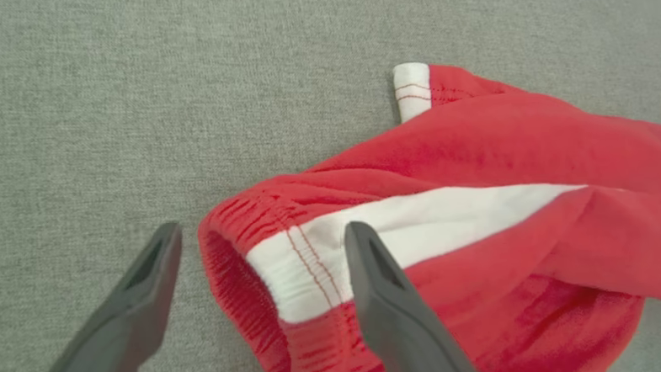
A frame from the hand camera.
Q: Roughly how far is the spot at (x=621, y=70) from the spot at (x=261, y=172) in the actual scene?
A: About 251 millimeters
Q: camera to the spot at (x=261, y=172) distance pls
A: About 162 millimeters
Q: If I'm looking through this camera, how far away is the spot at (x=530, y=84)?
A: About 241 millimeters
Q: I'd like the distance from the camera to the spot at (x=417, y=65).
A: About 194 millimeters
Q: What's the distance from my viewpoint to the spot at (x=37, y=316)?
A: About 119 millimeters
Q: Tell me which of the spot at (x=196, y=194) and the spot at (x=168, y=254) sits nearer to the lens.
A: The spot at (x=168, y=254)
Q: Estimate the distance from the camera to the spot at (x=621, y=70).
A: About 285 millimeters
